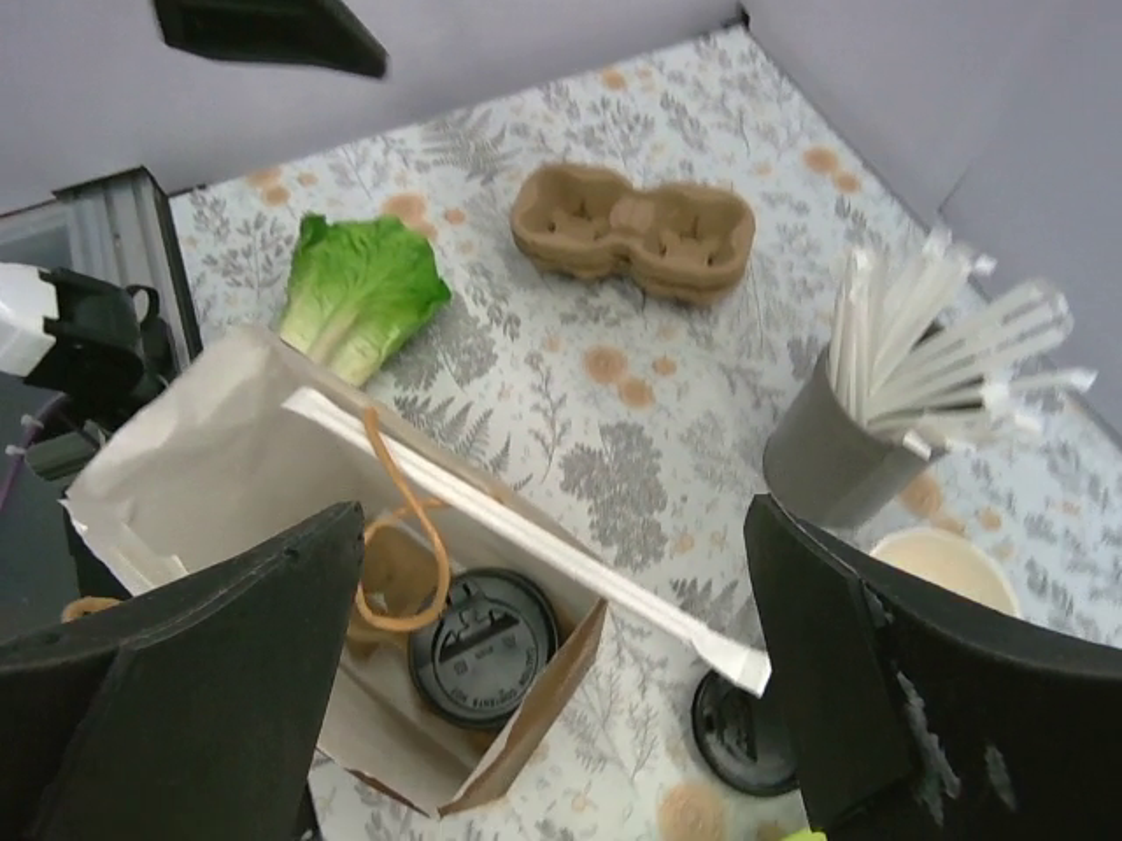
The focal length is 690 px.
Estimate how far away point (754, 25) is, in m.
0.857
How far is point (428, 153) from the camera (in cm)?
75.7
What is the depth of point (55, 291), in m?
0.486
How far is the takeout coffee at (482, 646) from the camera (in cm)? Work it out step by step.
Real size ≈ 8.9 cm
Opposite edges: (435, 711), (532, 580)
Size in pixels = √((532 − 435)² + (711 − 580)²) = 163 px
Depth = focal length × real size / size in pixels = 690 × 8.9 / 163 = 37.7 cm
